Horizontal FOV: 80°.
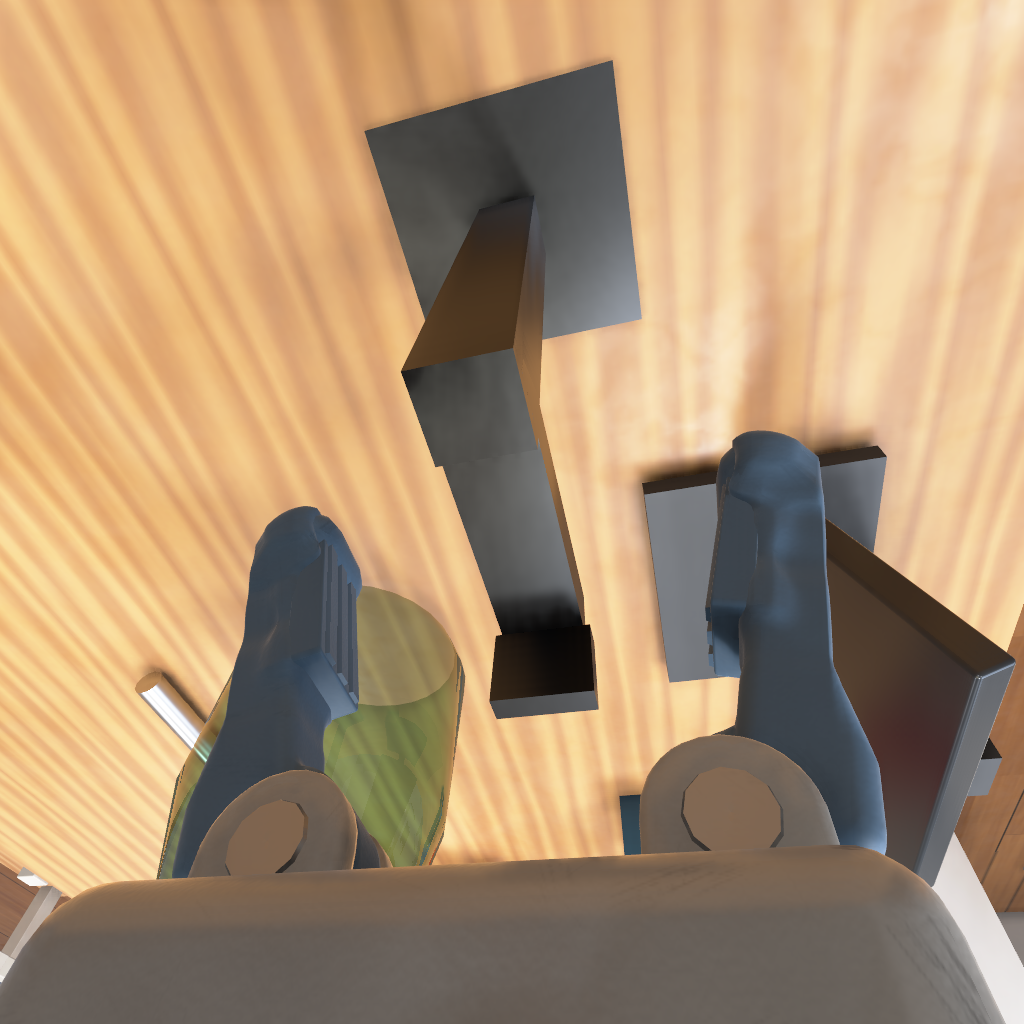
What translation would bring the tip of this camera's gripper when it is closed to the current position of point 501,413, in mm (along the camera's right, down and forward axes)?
(-5, -22, 9)

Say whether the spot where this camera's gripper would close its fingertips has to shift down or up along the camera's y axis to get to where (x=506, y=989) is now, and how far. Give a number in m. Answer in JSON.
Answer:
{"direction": "down", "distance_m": 0.030}

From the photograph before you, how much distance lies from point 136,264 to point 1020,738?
225.8 cm

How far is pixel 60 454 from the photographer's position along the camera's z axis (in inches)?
13.91

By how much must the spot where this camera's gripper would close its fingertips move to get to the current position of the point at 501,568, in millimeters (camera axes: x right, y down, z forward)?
(-5, 15, 43)

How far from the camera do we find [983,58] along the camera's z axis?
22.5cm

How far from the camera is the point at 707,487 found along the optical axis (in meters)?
0.323

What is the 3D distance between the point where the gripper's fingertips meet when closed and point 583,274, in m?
0.189

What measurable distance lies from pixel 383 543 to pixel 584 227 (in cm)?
21.4

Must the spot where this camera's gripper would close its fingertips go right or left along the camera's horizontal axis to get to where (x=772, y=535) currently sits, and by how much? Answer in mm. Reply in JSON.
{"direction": "right", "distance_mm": 36}

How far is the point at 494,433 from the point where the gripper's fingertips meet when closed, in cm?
2.2

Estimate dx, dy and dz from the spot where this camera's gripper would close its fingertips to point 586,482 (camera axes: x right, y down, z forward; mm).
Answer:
(39, -17, 222)

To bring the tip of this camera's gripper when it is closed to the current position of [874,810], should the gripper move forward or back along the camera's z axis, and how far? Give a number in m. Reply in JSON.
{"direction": "back", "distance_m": 0.064}

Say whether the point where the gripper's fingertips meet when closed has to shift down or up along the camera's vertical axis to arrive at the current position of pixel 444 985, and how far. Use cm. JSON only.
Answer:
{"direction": "down", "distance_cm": 3.1}

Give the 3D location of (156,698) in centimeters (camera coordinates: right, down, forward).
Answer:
(-26.7, 14.0, 46.0)

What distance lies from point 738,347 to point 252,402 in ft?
0.818

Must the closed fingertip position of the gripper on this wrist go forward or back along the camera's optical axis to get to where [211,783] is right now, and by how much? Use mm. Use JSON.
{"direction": "back", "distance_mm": 44}

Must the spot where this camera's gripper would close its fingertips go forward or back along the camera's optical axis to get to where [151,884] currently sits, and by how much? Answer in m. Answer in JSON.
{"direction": "back", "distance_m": 0.070}

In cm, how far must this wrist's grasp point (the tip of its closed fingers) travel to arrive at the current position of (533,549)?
3.9

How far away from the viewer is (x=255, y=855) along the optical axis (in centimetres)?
6.7
